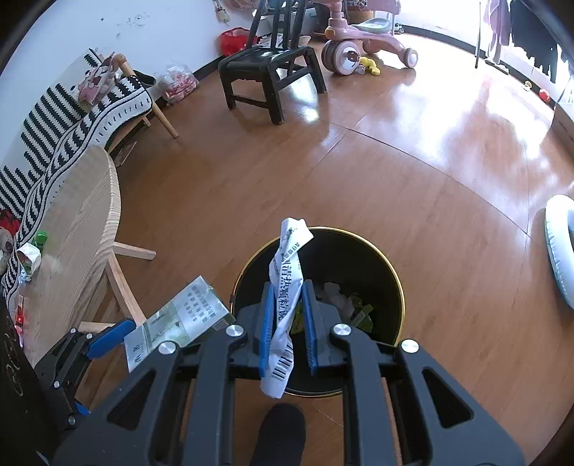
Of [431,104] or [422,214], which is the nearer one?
[422,214]

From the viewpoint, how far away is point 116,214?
0.655ft

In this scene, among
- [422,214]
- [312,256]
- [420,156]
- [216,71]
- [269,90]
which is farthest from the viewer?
[216,71]

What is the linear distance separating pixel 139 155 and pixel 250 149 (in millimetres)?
904

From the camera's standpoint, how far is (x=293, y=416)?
14.51 inches

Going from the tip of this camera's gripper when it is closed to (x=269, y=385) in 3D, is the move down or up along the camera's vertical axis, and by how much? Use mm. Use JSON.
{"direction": "down", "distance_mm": 43}

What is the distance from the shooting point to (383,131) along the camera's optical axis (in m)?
0.736

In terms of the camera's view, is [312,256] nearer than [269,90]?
Yes

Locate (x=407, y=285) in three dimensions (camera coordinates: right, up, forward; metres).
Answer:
(0.306, -0.130, 0.493)

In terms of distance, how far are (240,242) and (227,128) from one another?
64.6cm

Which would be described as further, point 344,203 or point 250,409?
point 344,203

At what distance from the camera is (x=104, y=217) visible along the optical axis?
0.619ft

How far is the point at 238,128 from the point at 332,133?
1.494 ft

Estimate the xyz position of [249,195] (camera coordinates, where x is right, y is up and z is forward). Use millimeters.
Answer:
(-128, 130, 730)

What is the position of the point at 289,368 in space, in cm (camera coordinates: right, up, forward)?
(0.1, -7.2, 10.2)

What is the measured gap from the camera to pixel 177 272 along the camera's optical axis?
667 mm

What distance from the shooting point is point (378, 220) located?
1.926 ft

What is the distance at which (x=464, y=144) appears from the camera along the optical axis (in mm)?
631

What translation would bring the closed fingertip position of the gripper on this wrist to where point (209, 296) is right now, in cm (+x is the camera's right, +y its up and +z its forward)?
(-6.3, -1.3, 3.2)

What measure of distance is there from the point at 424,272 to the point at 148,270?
91.3 centimetres

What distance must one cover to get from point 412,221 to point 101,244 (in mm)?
681

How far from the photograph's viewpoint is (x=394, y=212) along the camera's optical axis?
587 mm

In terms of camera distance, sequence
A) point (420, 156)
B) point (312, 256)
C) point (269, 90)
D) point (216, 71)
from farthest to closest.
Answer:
point (216, 71), point (269, 90), point (420, 156), point (312, 256)

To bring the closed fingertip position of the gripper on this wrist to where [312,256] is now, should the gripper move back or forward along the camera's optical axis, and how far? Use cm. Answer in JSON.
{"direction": "forward", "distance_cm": 27.4}

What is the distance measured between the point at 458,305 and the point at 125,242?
1.263 m

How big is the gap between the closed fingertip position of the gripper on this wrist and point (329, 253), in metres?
0.268

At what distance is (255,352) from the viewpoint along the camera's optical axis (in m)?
0.073
